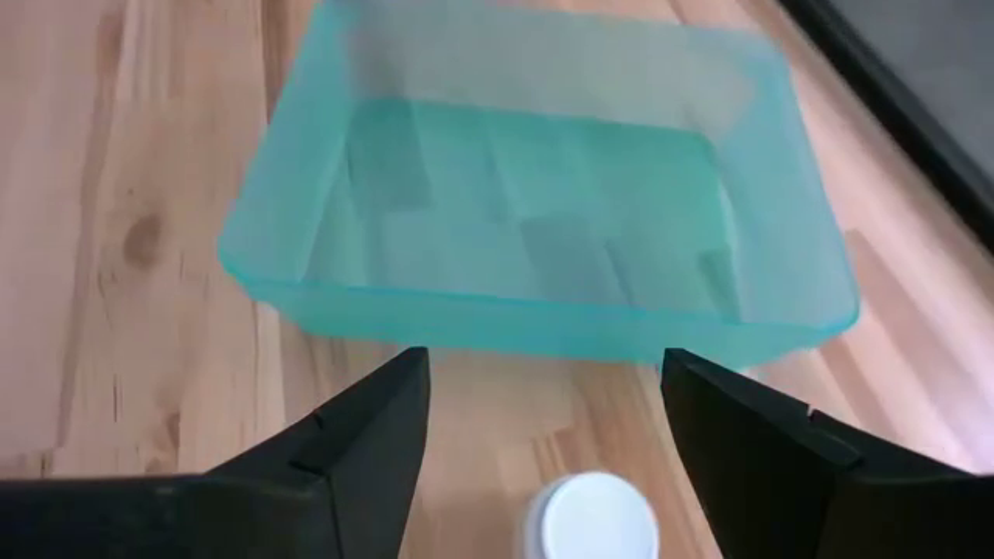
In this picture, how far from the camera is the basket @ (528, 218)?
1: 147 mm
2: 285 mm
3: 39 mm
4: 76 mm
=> 2
